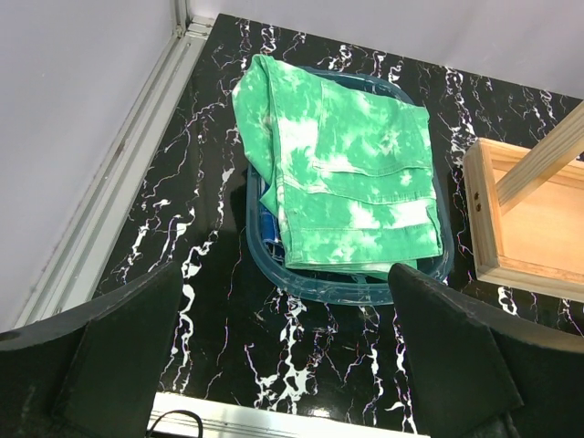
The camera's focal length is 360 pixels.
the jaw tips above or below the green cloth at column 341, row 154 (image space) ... Below.
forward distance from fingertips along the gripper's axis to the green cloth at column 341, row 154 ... 27.7cm.
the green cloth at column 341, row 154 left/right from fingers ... 6.2cm to the right.
